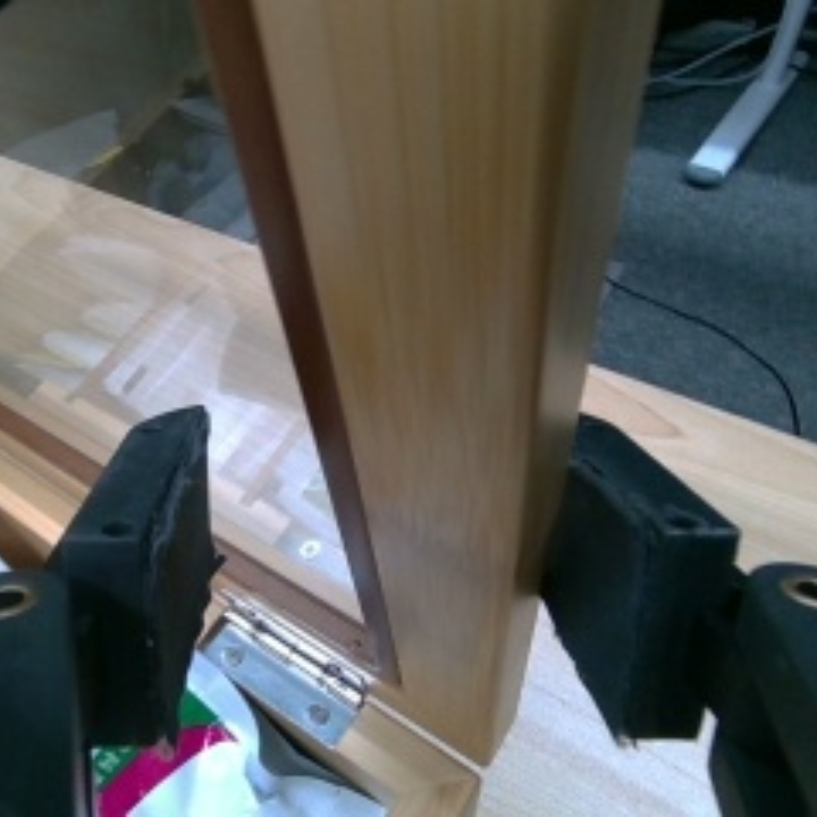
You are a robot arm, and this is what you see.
What is the distance between the camera and the hinge at (267,655) (centimetres)? Just the number.
17
The hinge at (267,655) length (centimetres)? Just the number.
4
Could you tell me whether the hinge at (267,655) would fit into a gap 3 centimeters wide?
yes
